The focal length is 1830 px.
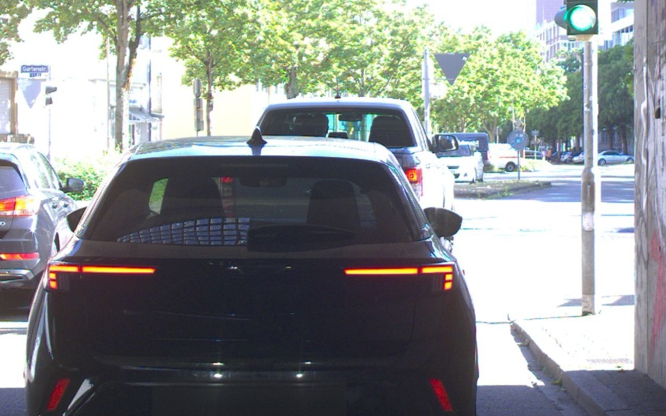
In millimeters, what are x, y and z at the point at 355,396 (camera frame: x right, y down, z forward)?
(81, 664, 6510)

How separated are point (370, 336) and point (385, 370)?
0.15 metres

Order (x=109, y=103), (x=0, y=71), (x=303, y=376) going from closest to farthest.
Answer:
(x=303, y=376)
(x=0, y=71)
(x=109, y=103)

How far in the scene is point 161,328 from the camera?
661 cm

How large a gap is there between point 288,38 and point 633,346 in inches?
2101

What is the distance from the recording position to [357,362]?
21.6 feet

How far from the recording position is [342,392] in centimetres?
652

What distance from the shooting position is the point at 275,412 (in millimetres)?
6505

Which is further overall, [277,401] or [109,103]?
[109,103]

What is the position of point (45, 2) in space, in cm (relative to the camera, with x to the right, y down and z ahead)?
(-851, -605, 5407)

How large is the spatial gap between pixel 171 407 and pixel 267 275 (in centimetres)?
57

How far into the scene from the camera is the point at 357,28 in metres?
74.3

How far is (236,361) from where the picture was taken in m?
6.57

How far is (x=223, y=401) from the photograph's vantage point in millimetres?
6514

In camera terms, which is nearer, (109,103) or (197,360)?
(197,360)

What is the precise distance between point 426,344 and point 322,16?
2643 inches

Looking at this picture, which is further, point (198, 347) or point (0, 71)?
point (0, 71)

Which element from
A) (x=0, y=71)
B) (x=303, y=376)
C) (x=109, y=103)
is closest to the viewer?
(x=303, y=376)

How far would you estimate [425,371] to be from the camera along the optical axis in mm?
6655

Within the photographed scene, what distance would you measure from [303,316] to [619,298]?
35.8 feet

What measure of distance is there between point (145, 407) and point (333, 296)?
0.78 meters

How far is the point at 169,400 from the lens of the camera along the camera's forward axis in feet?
21.3

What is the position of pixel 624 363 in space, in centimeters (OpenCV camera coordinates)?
(193, 103, 1218)
